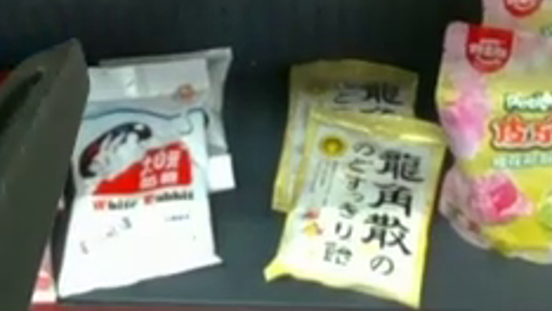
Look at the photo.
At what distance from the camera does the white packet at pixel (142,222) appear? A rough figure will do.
Estimated at 679 mm.
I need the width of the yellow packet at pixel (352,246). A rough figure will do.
Approximately 119 mm.
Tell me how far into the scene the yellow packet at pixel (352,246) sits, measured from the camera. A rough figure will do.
Somewhere near 666 mm.
